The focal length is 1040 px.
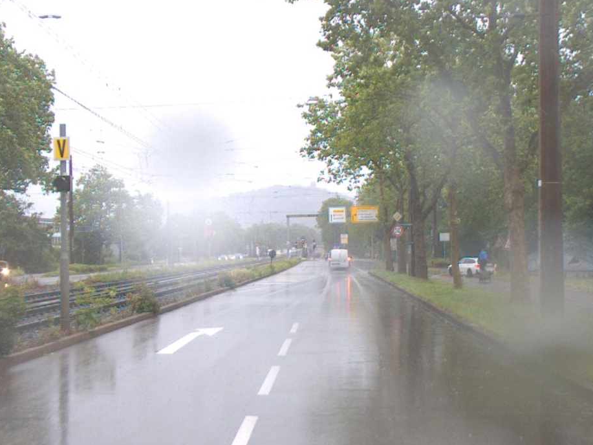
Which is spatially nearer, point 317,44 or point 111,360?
point 111,360

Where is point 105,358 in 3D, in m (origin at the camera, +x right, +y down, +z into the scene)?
(-3.39, 2.29, 18.53)

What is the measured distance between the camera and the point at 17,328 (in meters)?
13.6

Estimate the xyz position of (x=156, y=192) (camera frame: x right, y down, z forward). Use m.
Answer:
(-2.53, -0.52, 18.93)

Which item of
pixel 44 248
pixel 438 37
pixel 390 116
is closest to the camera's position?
pixel 44 248

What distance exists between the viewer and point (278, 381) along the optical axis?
12306 mm

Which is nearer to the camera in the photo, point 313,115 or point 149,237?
point 149,237

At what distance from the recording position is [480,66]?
2692 centimetres

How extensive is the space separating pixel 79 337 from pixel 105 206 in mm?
2426

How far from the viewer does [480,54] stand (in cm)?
2981

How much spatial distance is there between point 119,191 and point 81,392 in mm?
3475

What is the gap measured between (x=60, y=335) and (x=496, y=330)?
297 inches

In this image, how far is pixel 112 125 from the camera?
18.8 m

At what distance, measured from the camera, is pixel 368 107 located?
46307 mm

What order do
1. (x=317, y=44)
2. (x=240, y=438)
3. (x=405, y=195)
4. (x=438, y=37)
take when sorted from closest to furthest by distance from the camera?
(x=240, y=438)
(x=438, y=37)
(x=317, y=44)
(x=405, y=195)

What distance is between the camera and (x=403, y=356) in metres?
59.8

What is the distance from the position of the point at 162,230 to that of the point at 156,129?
1.72 meters

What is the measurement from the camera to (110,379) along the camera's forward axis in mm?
18656

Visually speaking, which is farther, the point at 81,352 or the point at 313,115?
the point at 313,115

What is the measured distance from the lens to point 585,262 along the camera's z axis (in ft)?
249

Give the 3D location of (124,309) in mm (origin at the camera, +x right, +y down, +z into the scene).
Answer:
(-3651, 1762, 22259)

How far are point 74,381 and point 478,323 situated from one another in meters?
7.91

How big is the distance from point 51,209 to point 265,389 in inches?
332
